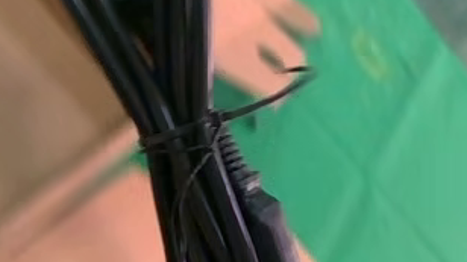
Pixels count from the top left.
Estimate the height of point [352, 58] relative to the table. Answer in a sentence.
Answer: Its height is 0.000 metres.
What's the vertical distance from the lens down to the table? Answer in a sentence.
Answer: It's 0.253 metres up.
